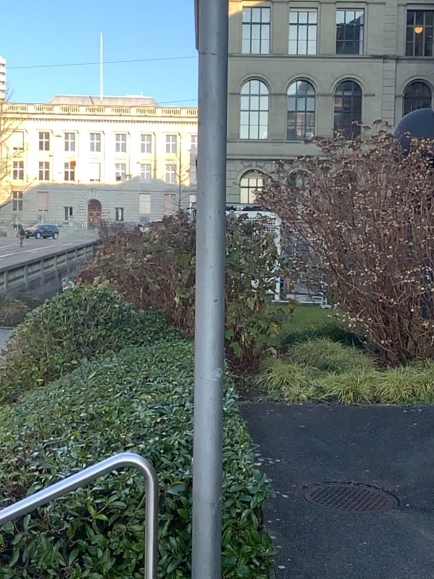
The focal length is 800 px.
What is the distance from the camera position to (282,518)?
494cm

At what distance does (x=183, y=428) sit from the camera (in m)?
4.40

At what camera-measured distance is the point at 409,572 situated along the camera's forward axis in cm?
411

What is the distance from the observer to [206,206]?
9.79 feet

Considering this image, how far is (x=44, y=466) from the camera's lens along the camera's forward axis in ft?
13.4

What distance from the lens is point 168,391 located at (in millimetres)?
5022

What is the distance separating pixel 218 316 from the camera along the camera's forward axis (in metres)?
3.02

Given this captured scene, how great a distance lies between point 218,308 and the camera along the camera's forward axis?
9.90ft

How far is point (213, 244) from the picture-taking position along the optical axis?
297 cm
